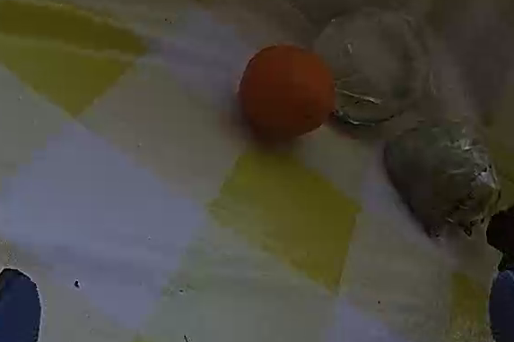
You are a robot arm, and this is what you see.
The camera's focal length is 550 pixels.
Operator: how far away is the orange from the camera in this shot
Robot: 22.1 cm
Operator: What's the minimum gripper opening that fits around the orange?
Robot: 3.9 cm
